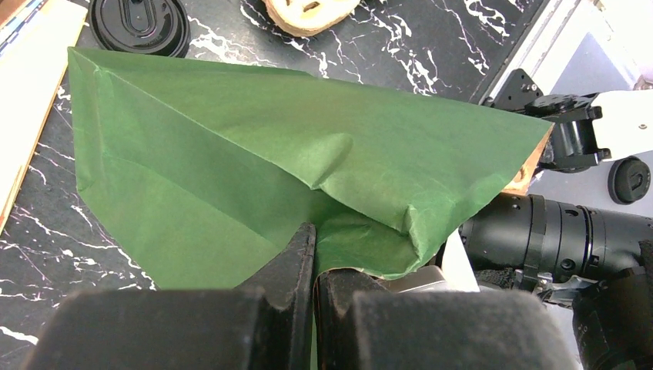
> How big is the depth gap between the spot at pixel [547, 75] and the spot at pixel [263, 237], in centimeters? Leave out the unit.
35.4
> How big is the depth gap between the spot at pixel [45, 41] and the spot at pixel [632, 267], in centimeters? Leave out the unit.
15.8
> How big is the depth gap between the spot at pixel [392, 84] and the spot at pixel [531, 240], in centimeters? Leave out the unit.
26.8
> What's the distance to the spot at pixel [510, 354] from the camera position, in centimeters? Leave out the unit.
2.9
